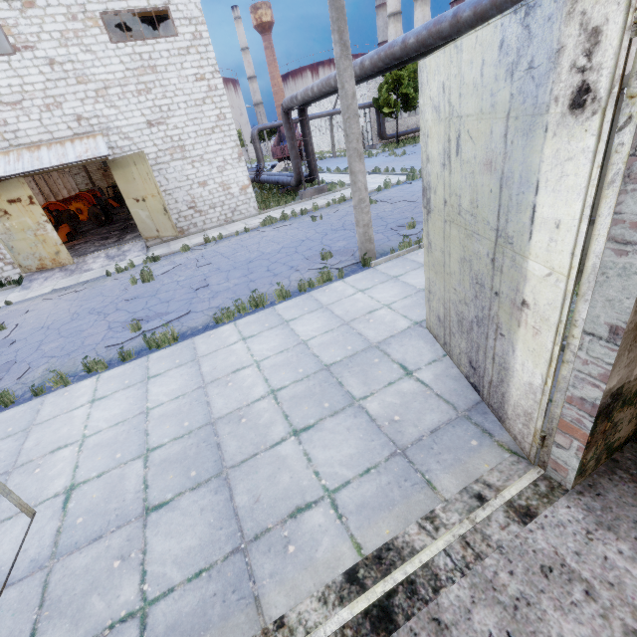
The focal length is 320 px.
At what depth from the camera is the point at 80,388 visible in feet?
21.2

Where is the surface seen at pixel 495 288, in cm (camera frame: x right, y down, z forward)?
(182, -31, 328)

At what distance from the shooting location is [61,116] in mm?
13961

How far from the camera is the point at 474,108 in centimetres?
296

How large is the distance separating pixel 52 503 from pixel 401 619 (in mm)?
4522

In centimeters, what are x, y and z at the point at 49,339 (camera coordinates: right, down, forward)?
(-754, 60, 892)

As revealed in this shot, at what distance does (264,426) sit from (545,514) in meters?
3.36

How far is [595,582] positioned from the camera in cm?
248

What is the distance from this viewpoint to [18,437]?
5.53 metres

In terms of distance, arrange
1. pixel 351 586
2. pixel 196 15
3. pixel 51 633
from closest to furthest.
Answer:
pixel 351 586 < pixel 51 633 < pixel 196 15

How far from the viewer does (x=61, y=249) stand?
48.2 feet

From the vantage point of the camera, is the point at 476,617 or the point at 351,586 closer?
the point at 476,617

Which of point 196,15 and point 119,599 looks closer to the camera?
point 119,599

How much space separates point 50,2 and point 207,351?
16.7 m

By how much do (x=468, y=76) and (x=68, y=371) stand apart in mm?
8879

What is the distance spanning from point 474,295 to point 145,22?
82.9 feet

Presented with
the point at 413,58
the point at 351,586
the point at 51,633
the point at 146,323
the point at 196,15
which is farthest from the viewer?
the point at 196,15

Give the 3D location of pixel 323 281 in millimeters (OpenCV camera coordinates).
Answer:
(146, -993, 8477)

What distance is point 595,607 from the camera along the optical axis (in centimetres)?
236

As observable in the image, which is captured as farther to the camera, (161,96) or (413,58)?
(161,96)

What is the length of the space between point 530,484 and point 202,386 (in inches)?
195

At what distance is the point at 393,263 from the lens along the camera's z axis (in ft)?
28.9

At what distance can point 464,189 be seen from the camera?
344 centimetres
